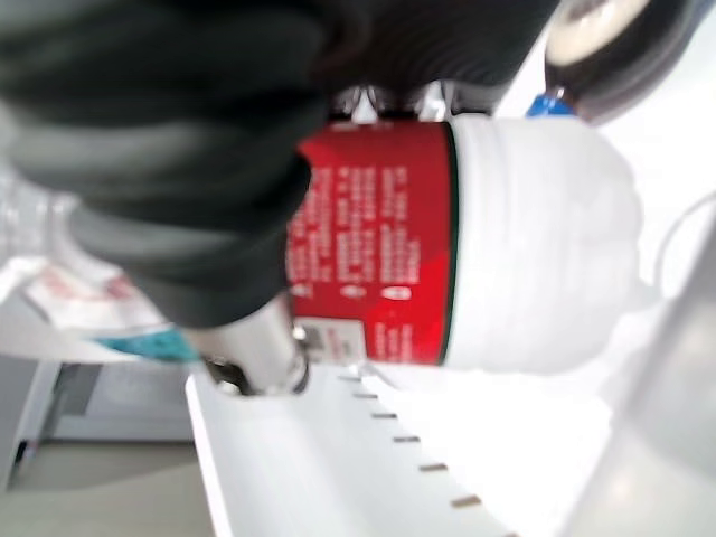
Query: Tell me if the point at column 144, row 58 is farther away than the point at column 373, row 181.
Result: no
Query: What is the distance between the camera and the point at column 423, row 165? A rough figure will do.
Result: 9 centimeters
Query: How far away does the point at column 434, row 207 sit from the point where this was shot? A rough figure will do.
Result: 8 centimeters
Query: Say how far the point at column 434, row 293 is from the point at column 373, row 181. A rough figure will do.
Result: 3 centimeters
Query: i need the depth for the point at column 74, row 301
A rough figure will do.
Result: 10 centimeters
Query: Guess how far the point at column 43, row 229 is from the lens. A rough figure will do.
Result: 9 centimeters
